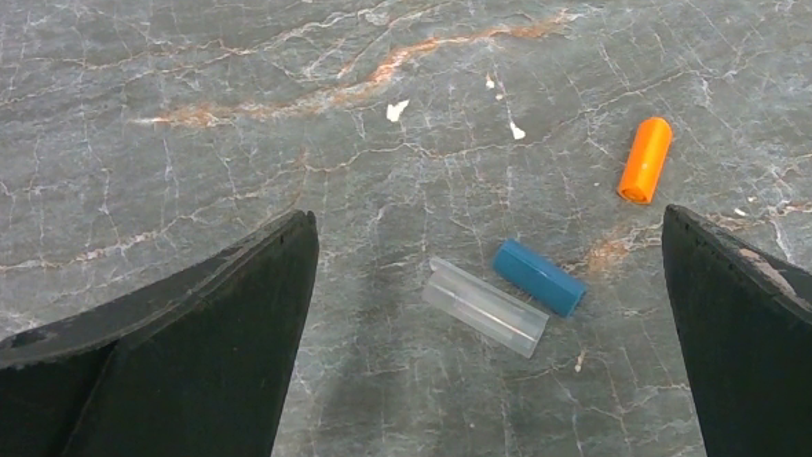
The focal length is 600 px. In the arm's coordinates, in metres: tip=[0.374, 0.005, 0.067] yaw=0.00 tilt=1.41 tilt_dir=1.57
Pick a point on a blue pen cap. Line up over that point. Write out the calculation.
Blue pen cap: at (529, 271)
Where the gripper would land: (491, 284)
Gap right in the image ≈ 0.012 m
Gap up in the image ≈ 0.003 m
Image right, in the arm's axes = (cos(yaw), sin(yaw)) = (cos(0.00), sin(0.00)) = (1.000, 0.000)
Image up, in the arm's axes = (-sin(yaw), cos(yaw)) = (0.000, 1.000)
Move = gap right × image right + gap up × image up = 0.012 × (1.000, 0.000) + 0.003 × (0.000, 1.000) = (0.012, 0.003) m
New position = tip + move = (0.374, 0.005) + (0.012, 0.003) = (0.386, 0.008) m
Distance to move = √(0.012² + 0.003²) = 0.012 m
Lined up already (within 0.02 m)? 0.012 < 0.02, so yes
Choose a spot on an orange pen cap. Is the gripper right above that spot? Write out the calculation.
Orange pen cap: at (651, 143)
Where the gripper would land: (491, 284)
Gap right in the image ≈ 0.057 m
Gap up in the image ≈ 0.049 m
Image right, in the arm's axes = (cos(yaw), sin(yaw)) = (cos(0.00), sin(0.00)) = (1.000, 0.000)
Image up, in the arm's axes = (-sin(yaw), cos(yaw)) = (0.000, 1.000)
Move = gap right × image right + gap up × image up = 0.057 × (1.000, 0.000) + 0.049 × (0.000, 1.000) = (0.057, 0.049) m
New position = tip + move = (0.374, 0.005) + (0.057, 0.049) = (0.431, 0.054) m
Distance to move = √(0.057² + 0.049²) = 0.075 m
Lined up (within 0.02 m)? 0.075 ≥ 0.02, so no
